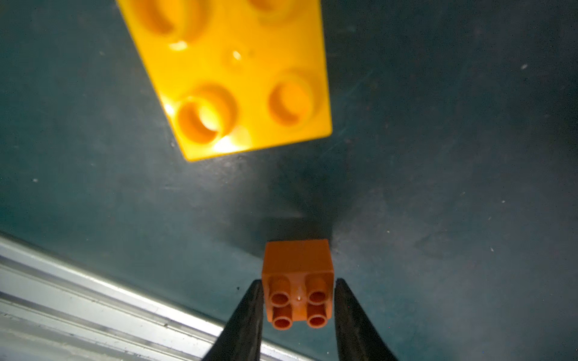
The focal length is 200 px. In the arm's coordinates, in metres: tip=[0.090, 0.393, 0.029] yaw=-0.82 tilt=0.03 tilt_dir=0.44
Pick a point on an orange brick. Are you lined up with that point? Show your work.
Orange brick: pixel (297, 259)
Going straight down, the gripper lands at: (293, 293)
Gap right in the picture ≈ 0.002 m
Gap up in the picture ≈ 0.016 m
Picture right, in the arm's axes = (cos(yaw), sin(yaw)) = (cos(-0.82), sin(-0.82)) = (0.682, -0.731)
Picture up, in the arm's axes = (-sin(yaw), cos(yaw)) = (0.731, 0.682)
Move = gap right × picture right + gap up × picture up = 0.002 × (0.682, -0.731) + 0.016 × (0.731, 0.682) = (0.013, 0.009) m
New position = tip + move = (0.090, 0.393) + (0.013, 0.009) = (0.103, 0.402) m
Length of the move = √(0.013² + 0.009²) = 0.016 m
Lined up (within 0.02 m)? 0.016 < 0.02, so yes
